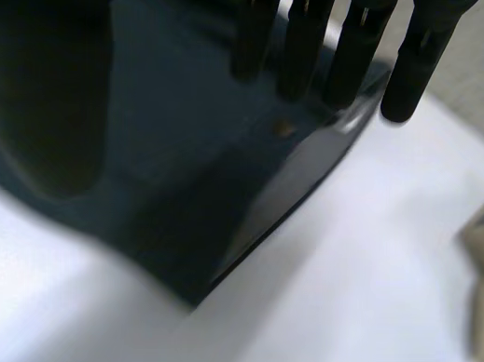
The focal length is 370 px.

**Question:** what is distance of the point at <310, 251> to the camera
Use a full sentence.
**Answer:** The camera is separated from the point at <310, 251> by 25.8 centimeters.

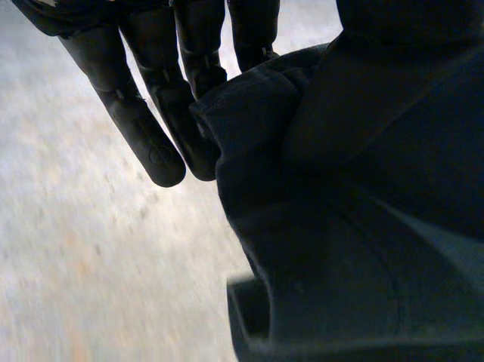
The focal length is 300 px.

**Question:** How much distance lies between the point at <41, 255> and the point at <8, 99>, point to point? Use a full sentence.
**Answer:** A string stretched from the point at <41, 255> to the point at <8, 99> would measure 45.3 centimeters.

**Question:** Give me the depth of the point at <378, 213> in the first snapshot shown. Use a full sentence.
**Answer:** The point at <378, 213> in the first snapshot shown appears at a camera distance of 31.8 centimeters.

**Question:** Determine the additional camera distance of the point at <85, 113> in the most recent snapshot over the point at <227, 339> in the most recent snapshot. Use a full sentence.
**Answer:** Compared with the point at <227, 339> in the most recent snapshot, the point at <85, 113> in the most recent snapshot is farther from the lens by 24.7 centimeters.

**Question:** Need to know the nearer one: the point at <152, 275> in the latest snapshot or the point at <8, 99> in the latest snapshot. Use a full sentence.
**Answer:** Between the point at <152, 275> in the latest snapshot and the point at <8, 99> in the latest snapshot, the one that comes first in depth is the point at <152, 275> in the latest snapshot.

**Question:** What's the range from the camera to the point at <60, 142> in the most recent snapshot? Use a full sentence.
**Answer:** The point at <60, 142> in the most recent snapshot lies at roughly 66.1 centimeters from the camera.

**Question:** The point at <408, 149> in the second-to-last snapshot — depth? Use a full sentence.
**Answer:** The z-distance from the camera to the point at <408, 149> in the second-to-last snapshot is 42.6 centimeters.

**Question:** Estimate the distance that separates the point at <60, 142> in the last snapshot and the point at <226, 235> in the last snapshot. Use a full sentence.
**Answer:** The distance from the point at <60, 142> in the last snapshot to the point at <226, 235> in the last snapshot is 43.5 centimeters.

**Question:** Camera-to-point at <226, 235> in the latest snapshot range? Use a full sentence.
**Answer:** The point at <226, 235> in the latest snapshot is at a depth of 55.8 centimeters.

